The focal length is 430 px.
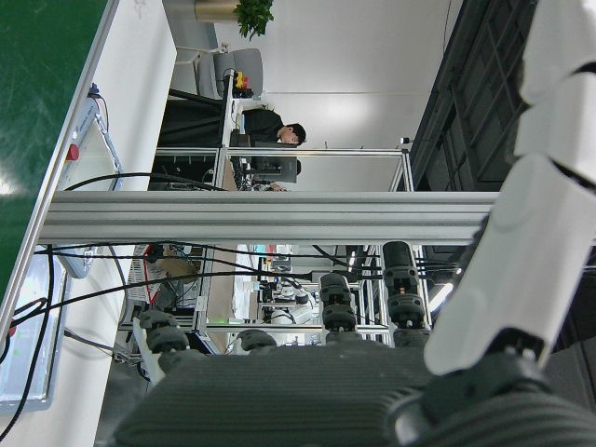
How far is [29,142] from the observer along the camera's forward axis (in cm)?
34.7

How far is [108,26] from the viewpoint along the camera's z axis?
1.612ft

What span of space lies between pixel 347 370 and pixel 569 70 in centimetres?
11.4

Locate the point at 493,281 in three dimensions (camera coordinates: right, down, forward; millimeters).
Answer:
(43, 12, 97)

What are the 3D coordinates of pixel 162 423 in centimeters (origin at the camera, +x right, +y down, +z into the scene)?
(-2.9, 4.2, 9.3)

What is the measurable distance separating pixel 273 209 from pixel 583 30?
1.314 ft

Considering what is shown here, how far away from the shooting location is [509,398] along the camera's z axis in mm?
85

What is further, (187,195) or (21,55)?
(187,195)

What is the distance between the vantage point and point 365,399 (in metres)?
0.103

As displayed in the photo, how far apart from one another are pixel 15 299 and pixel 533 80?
36.9 centimetres

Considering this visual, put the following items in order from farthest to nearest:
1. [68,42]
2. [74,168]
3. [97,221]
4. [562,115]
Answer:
[74,168]
[97,221]
[68,42]
[562,115]

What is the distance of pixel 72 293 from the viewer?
0.893 m

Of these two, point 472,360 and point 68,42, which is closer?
point 472,360

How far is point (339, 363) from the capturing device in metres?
0.118

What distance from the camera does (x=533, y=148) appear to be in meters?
0.112

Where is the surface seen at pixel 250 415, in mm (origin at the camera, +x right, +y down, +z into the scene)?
(-11, 42, 96)

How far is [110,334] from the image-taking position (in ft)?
3.681

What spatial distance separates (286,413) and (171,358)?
0.096 metres

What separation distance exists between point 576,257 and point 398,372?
51 mm

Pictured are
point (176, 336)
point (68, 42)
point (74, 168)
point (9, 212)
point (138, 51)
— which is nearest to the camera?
point (176, 336)

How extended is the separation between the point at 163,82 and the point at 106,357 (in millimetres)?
951

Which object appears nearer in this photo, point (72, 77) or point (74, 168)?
point (72, 77)

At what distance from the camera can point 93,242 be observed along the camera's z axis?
51.2cm
